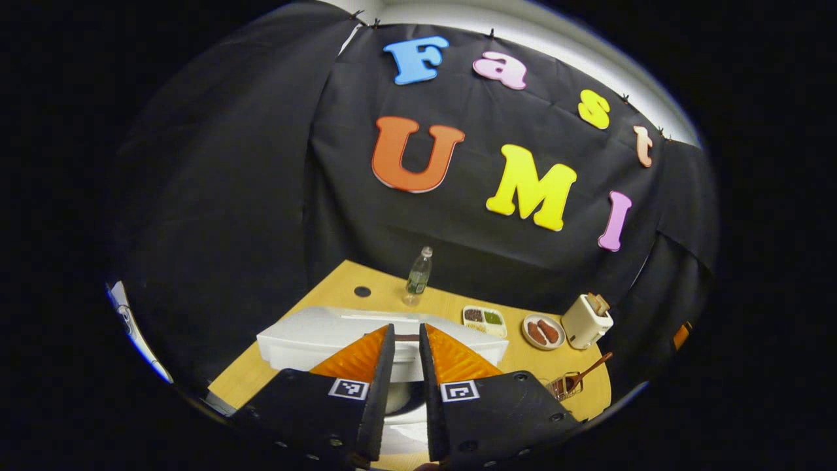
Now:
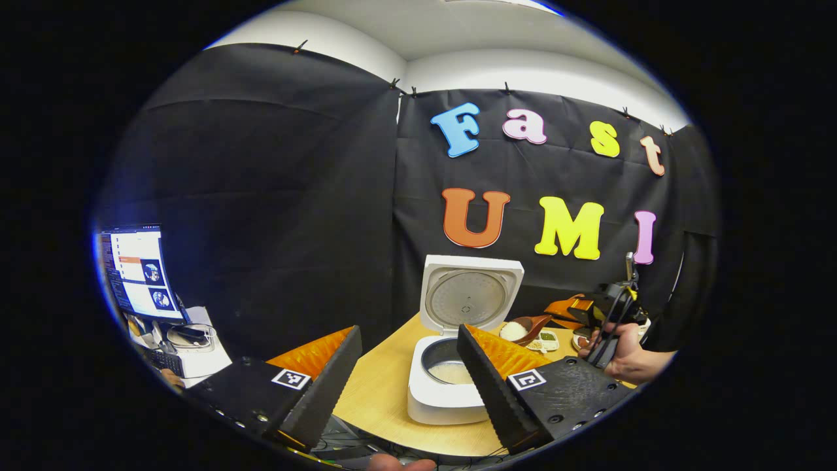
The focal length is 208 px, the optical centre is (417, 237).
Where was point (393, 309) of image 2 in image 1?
[307, 261]
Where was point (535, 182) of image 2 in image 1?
[501, 127]
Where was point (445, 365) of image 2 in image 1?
hidden
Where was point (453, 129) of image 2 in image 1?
[409, 57]
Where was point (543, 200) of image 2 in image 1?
[506, 148]
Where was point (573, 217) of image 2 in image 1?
[539, 176]
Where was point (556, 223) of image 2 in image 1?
[517, 177]
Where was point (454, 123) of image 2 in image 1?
[412, 51]
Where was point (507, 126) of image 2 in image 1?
[479, 64]
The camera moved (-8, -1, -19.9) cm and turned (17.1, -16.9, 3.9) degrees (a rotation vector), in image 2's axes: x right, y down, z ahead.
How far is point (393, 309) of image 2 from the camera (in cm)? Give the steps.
Match in image 1: (307, 261)
Lens distortion: too large to triangulate
Estimated depth ~ 107.0 cm
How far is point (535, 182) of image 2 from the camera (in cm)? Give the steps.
Match in image 1: (501, 127)
Lens distortion: too large to triangulate
Estimated depth ~ 80.6 cm
